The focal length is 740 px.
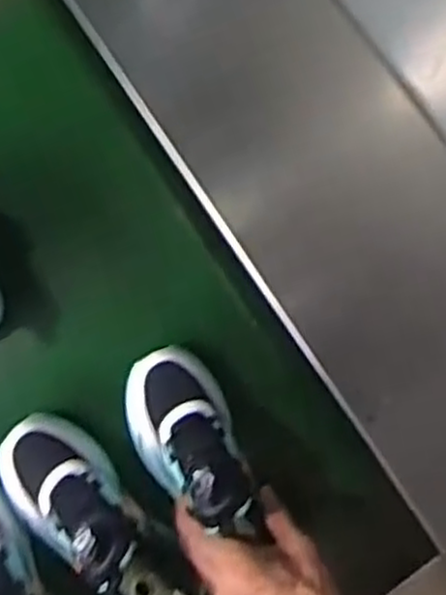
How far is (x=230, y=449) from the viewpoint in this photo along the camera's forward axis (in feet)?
2.127

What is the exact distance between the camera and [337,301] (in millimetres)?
740

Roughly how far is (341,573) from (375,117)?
45.3 centimetres

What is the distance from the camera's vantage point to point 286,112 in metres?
0.784

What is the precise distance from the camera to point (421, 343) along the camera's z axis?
2.384ft

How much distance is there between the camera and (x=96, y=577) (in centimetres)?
59.6

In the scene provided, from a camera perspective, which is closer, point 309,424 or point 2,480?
point 2,480

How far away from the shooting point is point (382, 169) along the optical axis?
76.3 cm

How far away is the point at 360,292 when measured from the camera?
0.744 m

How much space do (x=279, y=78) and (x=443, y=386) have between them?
1.176 feet

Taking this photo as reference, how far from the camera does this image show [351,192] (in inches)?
30.02

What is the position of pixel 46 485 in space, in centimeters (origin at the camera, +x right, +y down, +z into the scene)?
(-15.3, 16.1, 65.8)

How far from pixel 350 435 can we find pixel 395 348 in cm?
9.1

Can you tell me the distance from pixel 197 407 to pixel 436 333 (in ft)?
0.804

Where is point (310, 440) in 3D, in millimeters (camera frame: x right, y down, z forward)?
(84, 138, 749)

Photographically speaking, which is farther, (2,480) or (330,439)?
(330,439)

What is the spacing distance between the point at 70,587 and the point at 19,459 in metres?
0.126

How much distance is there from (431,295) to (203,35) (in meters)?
0.372

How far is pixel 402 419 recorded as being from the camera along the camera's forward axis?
714 millimetres

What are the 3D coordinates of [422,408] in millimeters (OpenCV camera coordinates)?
(186, 102, 721)
